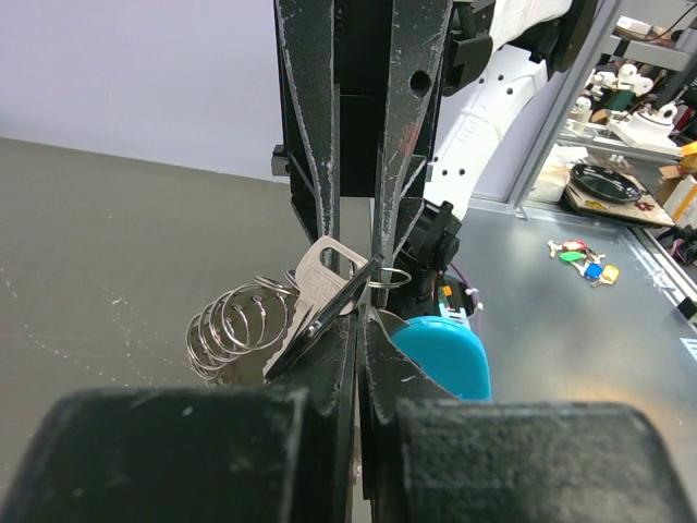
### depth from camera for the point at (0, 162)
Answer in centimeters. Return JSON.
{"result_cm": 65.7}

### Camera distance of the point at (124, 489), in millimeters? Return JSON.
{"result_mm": 30}

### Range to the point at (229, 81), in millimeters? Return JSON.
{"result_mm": 701}

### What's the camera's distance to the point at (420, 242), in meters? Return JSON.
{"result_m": 0.496}

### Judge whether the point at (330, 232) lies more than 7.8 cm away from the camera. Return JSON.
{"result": true}

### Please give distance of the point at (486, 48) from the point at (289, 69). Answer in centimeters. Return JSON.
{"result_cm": 20.6}

